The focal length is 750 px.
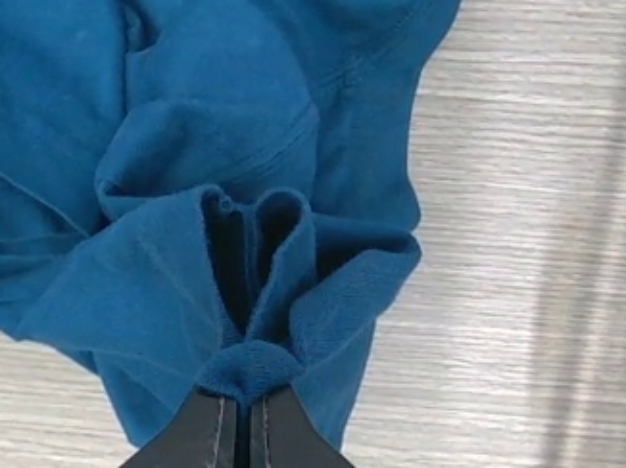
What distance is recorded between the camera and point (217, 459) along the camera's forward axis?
0.09 meters

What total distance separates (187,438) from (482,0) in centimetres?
22.8

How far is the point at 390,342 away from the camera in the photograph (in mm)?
277

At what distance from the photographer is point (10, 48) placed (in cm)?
24.2

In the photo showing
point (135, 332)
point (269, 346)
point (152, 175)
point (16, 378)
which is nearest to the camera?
point (269, 346)

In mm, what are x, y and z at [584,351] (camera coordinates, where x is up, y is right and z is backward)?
(-44, 99, -279)

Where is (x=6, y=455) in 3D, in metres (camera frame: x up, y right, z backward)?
(-0.083, -0.115, -0.270)

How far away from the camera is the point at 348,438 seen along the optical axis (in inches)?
10.81

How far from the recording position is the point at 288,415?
0.366 ft

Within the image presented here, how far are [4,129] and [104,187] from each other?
4.8 cm

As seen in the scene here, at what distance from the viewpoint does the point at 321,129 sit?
260mm

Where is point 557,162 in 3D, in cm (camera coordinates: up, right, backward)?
(2.6, 8.8, -28.2)

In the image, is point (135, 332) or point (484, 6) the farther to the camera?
point (484, 6)

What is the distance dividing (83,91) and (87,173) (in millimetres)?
29

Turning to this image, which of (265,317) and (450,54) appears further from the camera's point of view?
(450,54)

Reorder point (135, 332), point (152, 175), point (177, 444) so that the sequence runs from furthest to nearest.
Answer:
point (152, 175)
point (135, 332)
point (177, 444)

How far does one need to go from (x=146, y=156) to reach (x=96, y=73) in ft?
0.17

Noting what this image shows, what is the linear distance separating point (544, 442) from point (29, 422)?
19.1cm

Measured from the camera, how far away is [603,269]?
0.28m

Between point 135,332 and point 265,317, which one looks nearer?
point 265,317

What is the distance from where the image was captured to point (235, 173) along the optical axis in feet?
0.72

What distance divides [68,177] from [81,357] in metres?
0.07

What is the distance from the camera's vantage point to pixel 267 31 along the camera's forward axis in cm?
23.6
